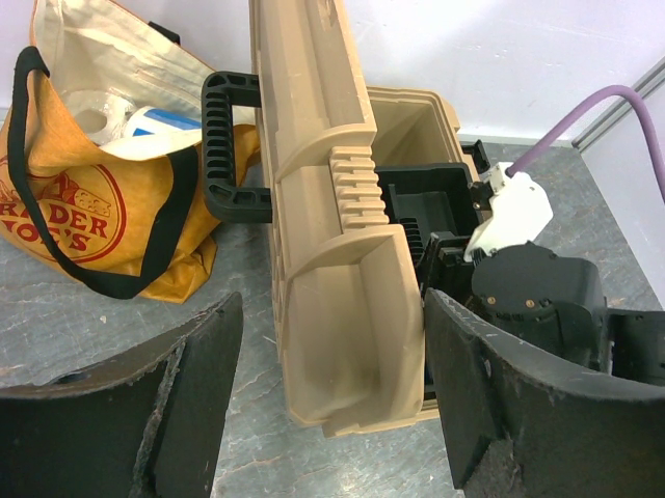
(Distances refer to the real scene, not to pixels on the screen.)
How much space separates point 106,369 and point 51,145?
0.34 meters

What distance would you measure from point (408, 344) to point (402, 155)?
58.7 centimetres

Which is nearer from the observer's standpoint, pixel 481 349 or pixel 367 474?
pixel 481 349

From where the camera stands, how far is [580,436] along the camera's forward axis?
2.21 inches

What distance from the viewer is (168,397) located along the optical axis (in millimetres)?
84

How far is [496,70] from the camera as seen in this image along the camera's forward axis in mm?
735

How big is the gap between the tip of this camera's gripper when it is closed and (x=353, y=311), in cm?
2.2

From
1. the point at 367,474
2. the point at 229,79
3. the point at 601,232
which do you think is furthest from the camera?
the point at 601,232

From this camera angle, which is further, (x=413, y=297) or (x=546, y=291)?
(x=546, y=291)

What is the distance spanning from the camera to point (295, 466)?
19.25 inches

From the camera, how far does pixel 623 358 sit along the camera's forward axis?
0.815 ft

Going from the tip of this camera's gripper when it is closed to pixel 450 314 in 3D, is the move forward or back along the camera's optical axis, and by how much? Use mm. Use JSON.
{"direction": "back", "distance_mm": 30}

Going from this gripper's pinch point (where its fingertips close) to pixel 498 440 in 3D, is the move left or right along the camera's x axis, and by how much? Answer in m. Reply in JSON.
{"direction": "right", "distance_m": 0.035}

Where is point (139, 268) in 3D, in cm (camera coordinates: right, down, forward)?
(-24.8, 2.3, 50.5)

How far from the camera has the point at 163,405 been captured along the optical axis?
0.269 ft

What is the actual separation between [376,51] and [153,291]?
501mm

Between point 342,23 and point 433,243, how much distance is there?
194 millimetres

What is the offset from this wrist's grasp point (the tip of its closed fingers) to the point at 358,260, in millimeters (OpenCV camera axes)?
(11, -15, 26)

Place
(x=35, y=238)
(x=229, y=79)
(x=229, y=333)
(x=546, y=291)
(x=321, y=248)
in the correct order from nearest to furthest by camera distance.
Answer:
(x=229, y=333)
(x=321, y=248)
(x=546, y=291)
(x=229, y=79)
(x=35, y=238)

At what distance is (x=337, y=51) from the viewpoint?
0.702 ft

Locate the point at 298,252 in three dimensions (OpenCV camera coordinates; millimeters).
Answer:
(-18, 1, 184)

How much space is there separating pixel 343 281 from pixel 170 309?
43.0 cm

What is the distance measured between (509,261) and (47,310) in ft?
1.74

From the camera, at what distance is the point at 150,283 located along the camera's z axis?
50.2 cm

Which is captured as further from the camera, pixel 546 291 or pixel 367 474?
pixel 367 474

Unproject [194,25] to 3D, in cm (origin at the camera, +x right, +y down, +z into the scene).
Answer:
(-20.3, -31.7, 56.8)

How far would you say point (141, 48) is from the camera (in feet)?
1.56
